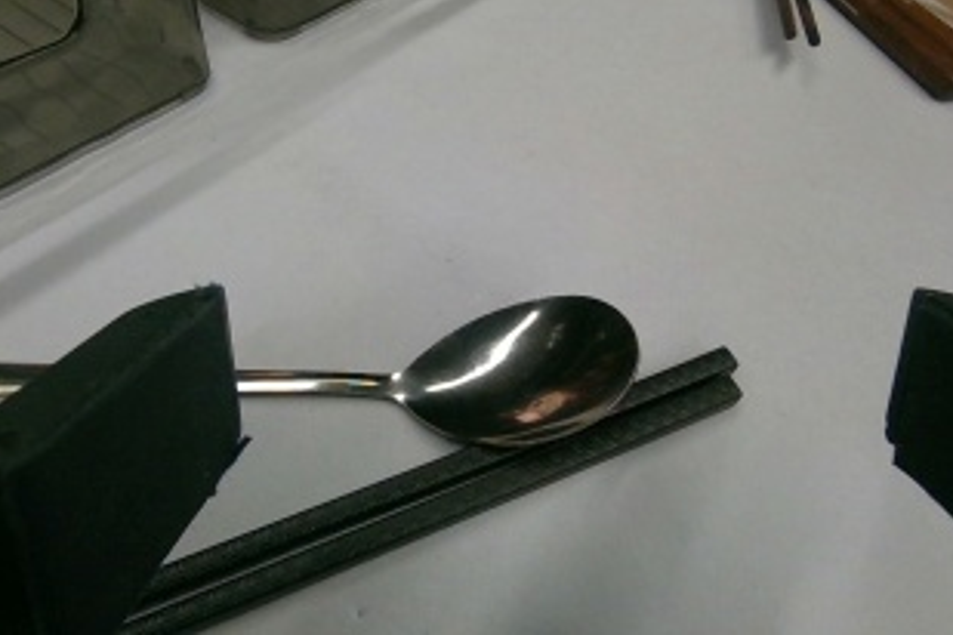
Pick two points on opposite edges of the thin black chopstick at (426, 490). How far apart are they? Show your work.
True span ≈ 1.2 cm
Endpoints: (418, 469), (440, 526)
Span in the image = √((440 - 418)² + (526 - 469)²) = 61 px
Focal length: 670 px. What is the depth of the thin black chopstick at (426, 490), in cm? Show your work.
Distance = focal length × true span / span in the image = 670 × 1.2 / 61 = 13.2 cm
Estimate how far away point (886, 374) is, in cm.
17.5
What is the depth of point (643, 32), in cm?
26.9
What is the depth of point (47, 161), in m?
0.173
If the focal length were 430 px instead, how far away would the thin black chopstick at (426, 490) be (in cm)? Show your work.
Distance = focal length × true span / span in the image = 430 × 1.2 / 61 = 8.5 cm
